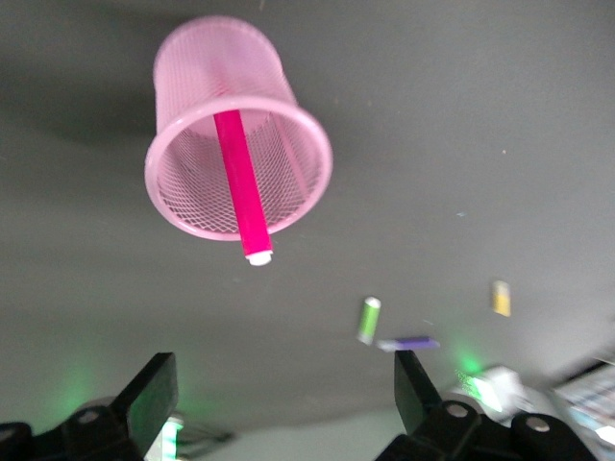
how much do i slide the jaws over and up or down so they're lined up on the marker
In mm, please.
left 26 millimetres, then up 86 millimetres
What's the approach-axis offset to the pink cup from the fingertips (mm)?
84 millimetres
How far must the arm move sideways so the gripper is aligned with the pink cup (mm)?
left 9 millimetres
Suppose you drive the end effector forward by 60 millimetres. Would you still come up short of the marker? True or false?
false
